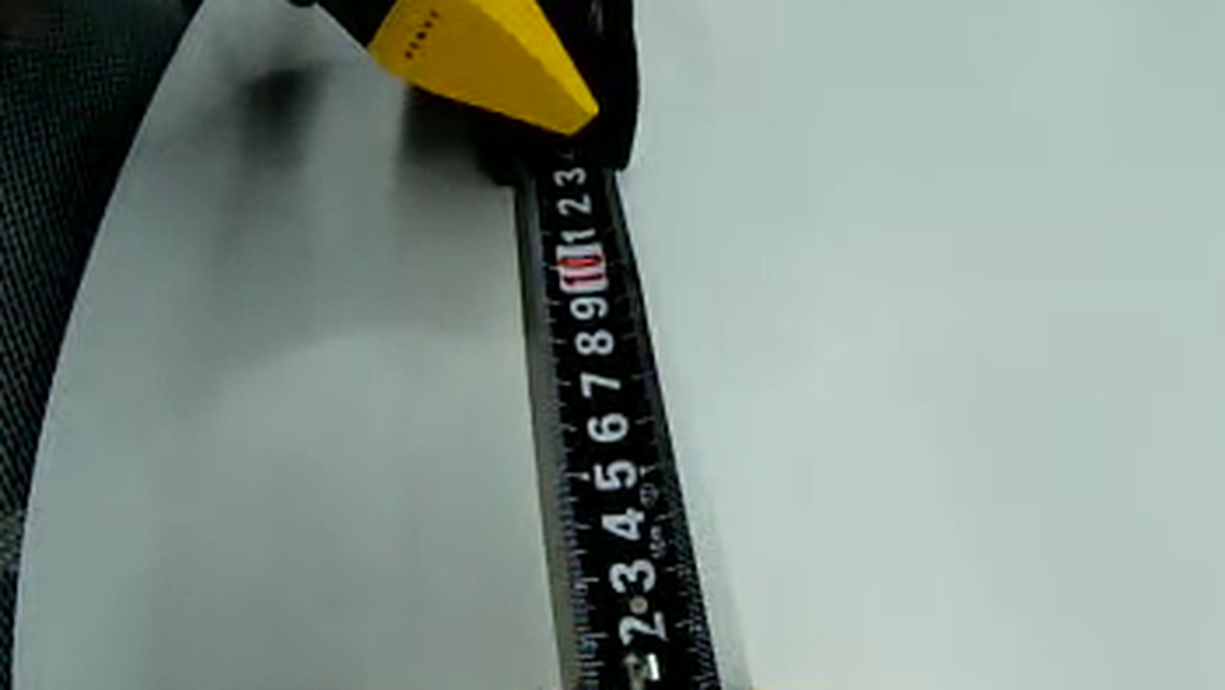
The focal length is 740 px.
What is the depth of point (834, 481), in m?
0.149
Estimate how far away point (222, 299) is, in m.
0.183
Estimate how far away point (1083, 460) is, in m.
0.146
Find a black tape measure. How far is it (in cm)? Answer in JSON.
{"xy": [621, 534], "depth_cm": 12.0}
